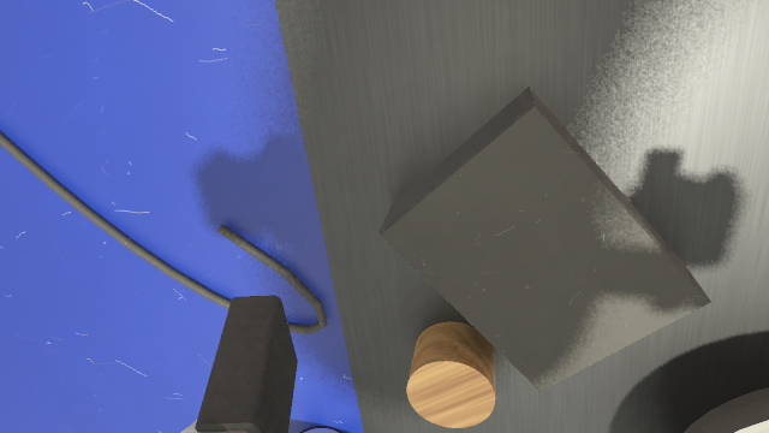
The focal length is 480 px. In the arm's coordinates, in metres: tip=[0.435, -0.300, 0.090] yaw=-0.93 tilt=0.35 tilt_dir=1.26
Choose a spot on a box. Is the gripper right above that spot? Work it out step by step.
Box: at (540, 247)
Going straight down, the gripper lands at: (531, 215)
Offset right in the image ≈ 0.004 m
Offset up in the image ≈ -0.010 m
Image right, in the arm's axes = (cos(yaw), sin(yaw)) = (cos(-0.93), sin(-0.93)) = (0.598, -0.802)
Image up, in the arm's axes = (-sin(yaw), cos(yaw)) = (0.802, 0.598)
Move = offset right * image right + offset up * image up = 0.004 * (0.598, -0.802) + (-0.010) * (0.802, 0.598) = (-0.006, -0.009) m
Target = tip + move = (0.435, -0.300) + (-0.006, -0.009) = (0.429, -0.309) m
Length of the move = sqrt((-0.006)^2 + (-0.009)^2) = 0.011 m
Lined up (within 0.02 m)? 0.011 < 0.02, so yes
